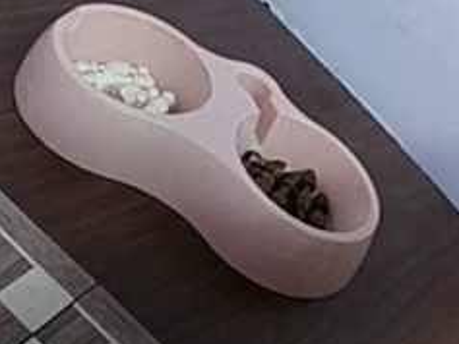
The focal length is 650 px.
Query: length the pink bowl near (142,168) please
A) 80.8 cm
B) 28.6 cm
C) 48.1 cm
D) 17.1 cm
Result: B)
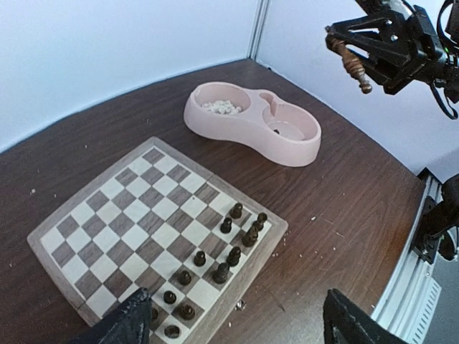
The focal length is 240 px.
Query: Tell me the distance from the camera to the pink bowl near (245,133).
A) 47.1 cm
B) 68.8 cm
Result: A)
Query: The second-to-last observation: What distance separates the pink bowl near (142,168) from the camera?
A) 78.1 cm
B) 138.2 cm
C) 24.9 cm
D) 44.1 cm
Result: D)
